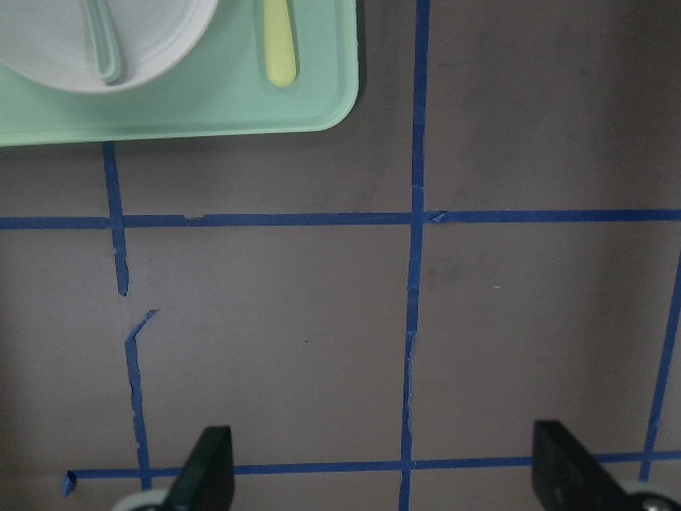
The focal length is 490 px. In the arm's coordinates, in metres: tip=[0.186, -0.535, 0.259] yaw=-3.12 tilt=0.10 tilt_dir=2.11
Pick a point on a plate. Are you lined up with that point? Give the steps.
Plate: at (46, 43)
Where the gripper would land: (344, 268)
Error right in the image ≈ -0.214 m
Error up in the image ≈ 0.179 m
Image right, in the arm's axes = (cos(yaw), sin(yaw)) = (cos(-3.12), sin(-3.12)) = (-1.000, -0.022)
Image up, in the arm's axes = (-sin(yaw), cos(yaw)) = (0.022, -1.000)
Move = error right × image right + error up × image up = -0.214 × (-1.000, -0.022) + 0.179 × (0.022, -1.000) = (0.218, -0.174) m
Target = tip + move = (0.186, -0.535) + (0.218, -0.174) = (0.404, -0.709) m
Distance to move = √(0.218² + (-0.174)²) = 0.279 m
Lined up (within 0.02 m)? 0.279 ≥ 0.02, so no
